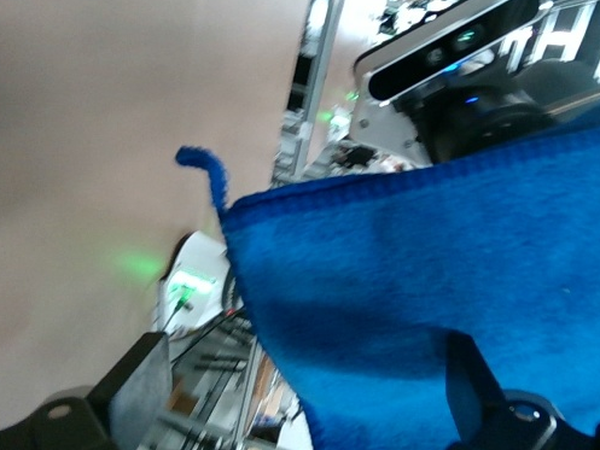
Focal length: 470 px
[request] What is the lateral distance, with direction, from the gripper tips to the whole towel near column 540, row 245? In centimetres, please.
[reply] right by 7cm
[request] vertical offset of the whole towel from the tool axis in the gripper's frame? In centimetres, please.
[reply] up by 5cm
